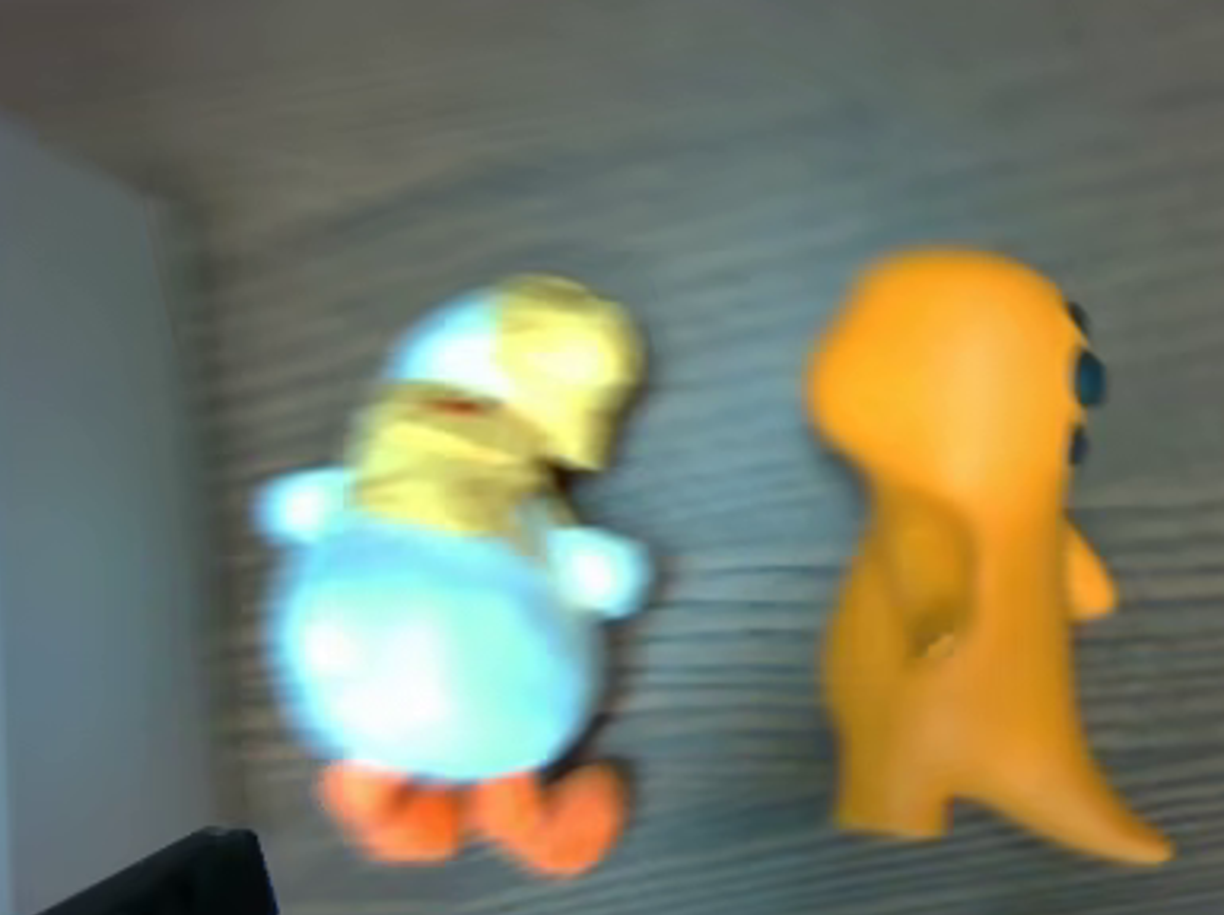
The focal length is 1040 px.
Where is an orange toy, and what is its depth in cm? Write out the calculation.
Location: (945, 401)
Edges: (945, 249), (1002, 811)
Size in pixels = sqrt((1002 - 945)^2 + (811 - 249)^2) = 565 px
Physical size: about 12.3 cm
Distance from the camera = focal length * physical size / size in pixels = 1040 * 12.3 / 565 = 22.6 cm
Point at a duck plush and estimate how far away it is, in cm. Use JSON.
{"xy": [449, 595], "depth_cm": 22.0}
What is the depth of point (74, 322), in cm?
23.9
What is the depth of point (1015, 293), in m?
0.220
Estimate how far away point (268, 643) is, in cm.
28.9
